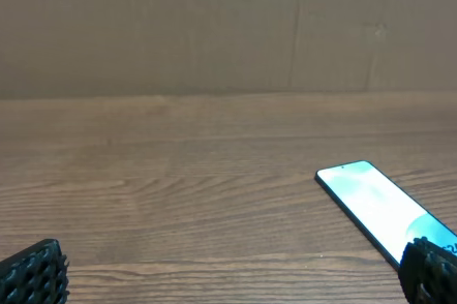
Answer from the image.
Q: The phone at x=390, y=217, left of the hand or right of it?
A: Right!
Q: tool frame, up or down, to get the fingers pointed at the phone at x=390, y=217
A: You'd move down.
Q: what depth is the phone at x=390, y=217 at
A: Roughly 33.4cm from the viewpoint.
